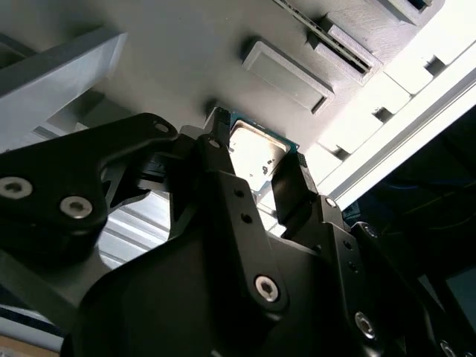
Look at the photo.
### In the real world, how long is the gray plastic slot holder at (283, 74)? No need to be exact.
6 centimetres

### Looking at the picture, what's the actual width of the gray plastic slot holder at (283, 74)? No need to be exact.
2 centimetres

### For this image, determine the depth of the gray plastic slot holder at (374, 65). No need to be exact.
15 centimetres

